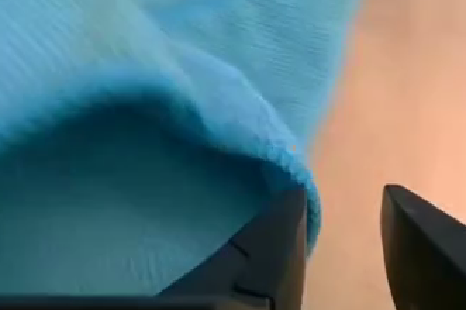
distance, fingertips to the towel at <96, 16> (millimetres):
83
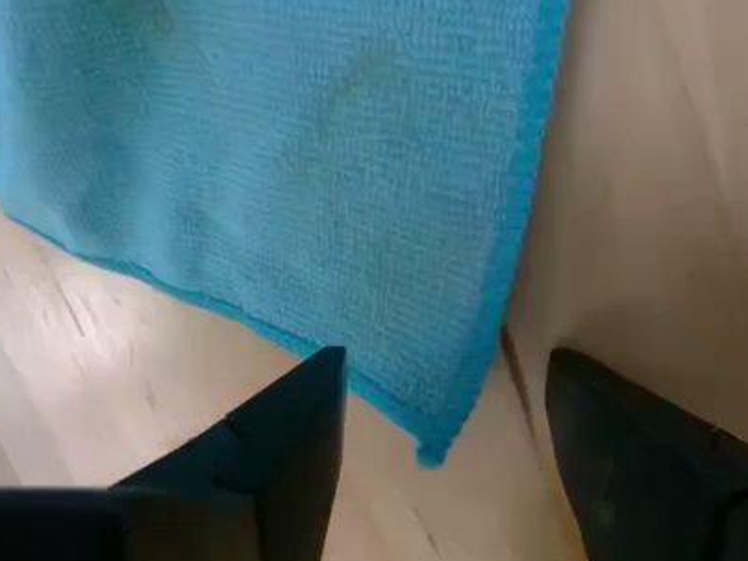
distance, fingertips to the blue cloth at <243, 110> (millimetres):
66
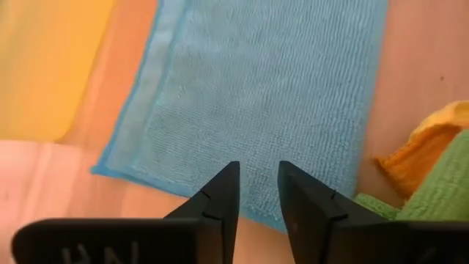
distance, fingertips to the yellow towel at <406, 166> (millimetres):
73
